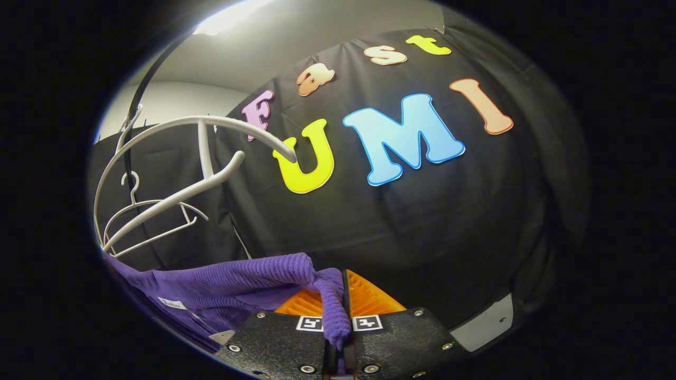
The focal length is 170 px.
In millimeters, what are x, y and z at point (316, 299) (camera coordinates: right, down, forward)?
(-15, 81, 94)

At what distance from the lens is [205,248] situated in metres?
0.667

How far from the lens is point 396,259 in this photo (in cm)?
47.4

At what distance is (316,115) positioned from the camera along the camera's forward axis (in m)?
0.663

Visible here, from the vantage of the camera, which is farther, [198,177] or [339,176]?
[198,177]

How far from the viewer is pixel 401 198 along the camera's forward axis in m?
0.484

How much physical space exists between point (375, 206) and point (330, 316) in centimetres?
46.6

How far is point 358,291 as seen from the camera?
0.103 metres

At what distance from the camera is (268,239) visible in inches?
29.08

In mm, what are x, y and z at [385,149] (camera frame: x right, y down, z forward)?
(146, -163, 510)

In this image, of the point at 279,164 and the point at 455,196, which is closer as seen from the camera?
the point at 455,196

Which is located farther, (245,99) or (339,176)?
(245,99)

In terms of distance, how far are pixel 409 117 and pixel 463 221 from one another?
412mm

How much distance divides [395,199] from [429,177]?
129mm

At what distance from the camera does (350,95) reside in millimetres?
592

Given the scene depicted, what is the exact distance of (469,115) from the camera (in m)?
0.383

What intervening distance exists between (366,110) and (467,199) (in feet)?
1.575

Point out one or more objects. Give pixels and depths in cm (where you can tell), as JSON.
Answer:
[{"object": "rail", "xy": [141, 86]}, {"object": "purple garment", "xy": [237, 279], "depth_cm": 9.9}, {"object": "small white label", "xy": [171, 304]}]
